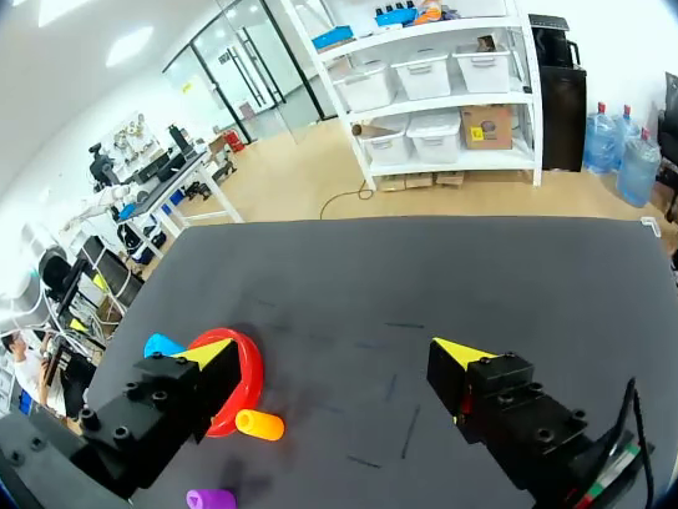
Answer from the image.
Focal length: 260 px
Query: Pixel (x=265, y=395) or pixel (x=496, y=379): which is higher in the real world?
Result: pixel (x=496, y=379)
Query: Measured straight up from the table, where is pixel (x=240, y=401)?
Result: roughly 1.9 cm
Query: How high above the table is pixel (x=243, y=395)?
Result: roughly 2.0 cm
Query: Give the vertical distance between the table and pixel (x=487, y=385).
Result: roughly 18.9 cm
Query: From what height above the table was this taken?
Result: roughly 27.0 cm
